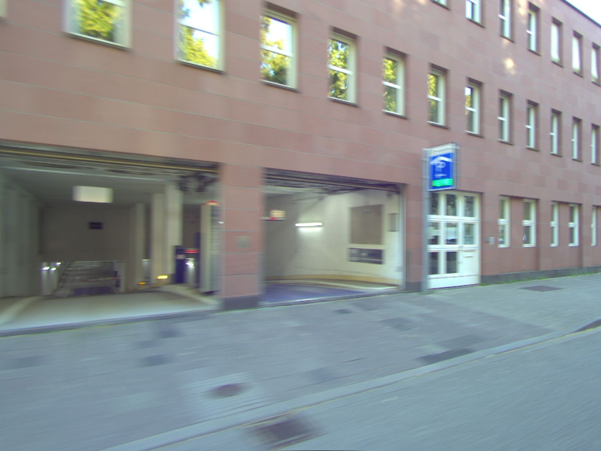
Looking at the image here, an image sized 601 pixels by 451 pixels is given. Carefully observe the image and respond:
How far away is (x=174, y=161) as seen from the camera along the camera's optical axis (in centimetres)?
723

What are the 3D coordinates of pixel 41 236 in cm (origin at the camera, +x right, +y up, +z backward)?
(-1527, -65, -2291)

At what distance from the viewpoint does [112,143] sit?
18.8 feet

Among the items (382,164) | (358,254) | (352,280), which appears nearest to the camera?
(382,164)

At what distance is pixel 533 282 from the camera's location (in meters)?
10.2

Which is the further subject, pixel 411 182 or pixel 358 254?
pixel 358 254

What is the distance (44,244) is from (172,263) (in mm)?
16488

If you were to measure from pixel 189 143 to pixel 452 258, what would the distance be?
25.3ft

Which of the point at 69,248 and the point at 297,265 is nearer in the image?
the point at 297,265

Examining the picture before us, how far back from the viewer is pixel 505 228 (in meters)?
11.1

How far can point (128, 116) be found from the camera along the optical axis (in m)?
5.79

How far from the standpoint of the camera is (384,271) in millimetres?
9604

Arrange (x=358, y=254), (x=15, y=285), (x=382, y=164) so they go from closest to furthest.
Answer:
(x=382, y=164)
(x=358, y=254)
(x=15, y=285)

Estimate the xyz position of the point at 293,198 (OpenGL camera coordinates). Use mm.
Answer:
(-256, 993, -14033)

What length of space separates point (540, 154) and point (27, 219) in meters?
19.2

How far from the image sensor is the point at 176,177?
31.9 feet

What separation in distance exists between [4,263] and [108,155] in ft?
28.3

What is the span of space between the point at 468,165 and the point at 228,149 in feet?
22.2

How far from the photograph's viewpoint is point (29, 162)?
867cm

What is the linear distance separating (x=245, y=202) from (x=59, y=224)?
21.4 meters

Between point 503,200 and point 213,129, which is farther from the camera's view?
point 503,200

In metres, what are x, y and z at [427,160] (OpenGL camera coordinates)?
(3.00, 1.48, -8.54)

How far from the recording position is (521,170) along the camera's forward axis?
1126 cm
